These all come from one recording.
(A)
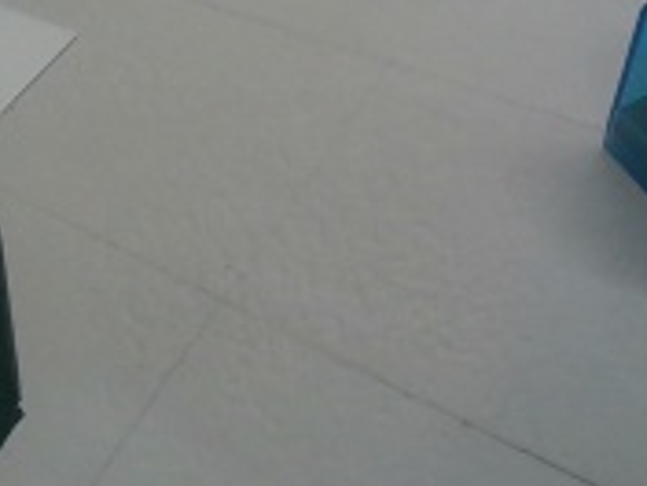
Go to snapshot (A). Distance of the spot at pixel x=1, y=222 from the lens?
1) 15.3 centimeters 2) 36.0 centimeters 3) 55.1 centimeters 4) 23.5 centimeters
4) 23.5 centimeters
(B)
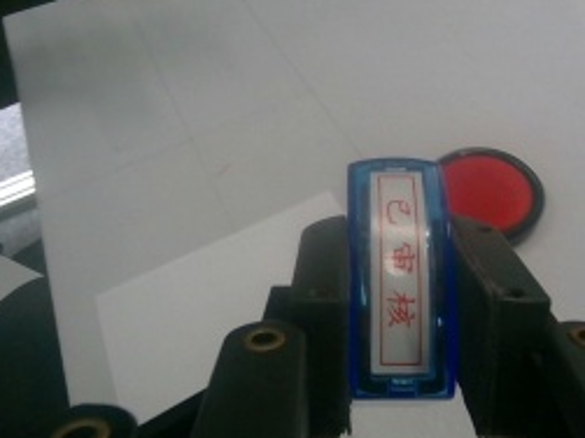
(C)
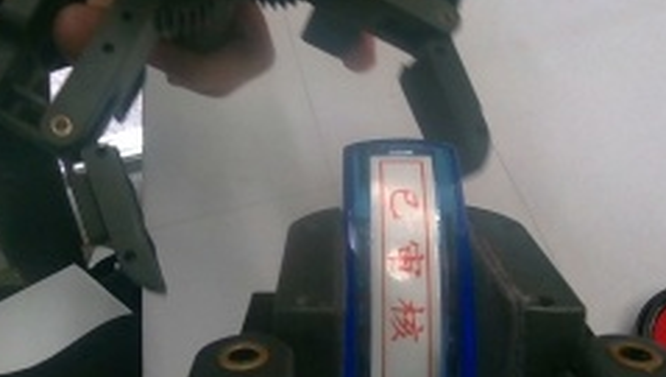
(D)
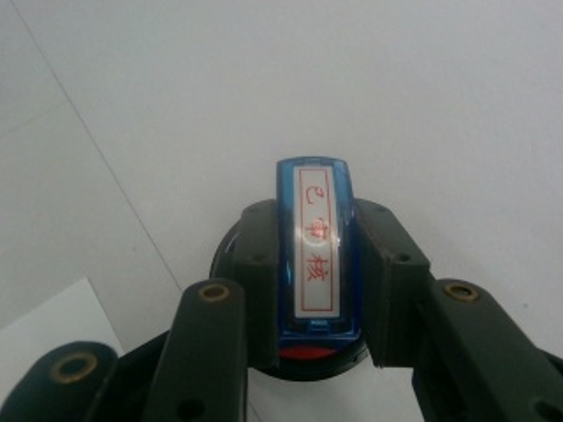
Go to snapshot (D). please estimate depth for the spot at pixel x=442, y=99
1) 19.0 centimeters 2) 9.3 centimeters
1) 19.0 centimeters
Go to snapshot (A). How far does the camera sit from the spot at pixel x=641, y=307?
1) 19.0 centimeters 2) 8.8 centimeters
1) 19.0 centimeters
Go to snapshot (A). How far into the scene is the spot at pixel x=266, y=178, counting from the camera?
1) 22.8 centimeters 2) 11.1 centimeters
1) 22.8 centimeters
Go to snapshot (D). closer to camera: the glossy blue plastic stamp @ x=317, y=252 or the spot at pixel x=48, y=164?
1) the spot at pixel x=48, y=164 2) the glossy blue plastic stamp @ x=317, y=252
2) the glossy blue plastic stamp @ x=317, y=252
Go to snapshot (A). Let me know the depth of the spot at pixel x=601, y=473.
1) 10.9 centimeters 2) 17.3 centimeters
2) 17.3 centimeters
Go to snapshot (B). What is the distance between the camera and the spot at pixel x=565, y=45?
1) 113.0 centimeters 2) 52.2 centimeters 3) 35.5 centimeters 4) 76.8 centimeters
3) 35.5 centimeters
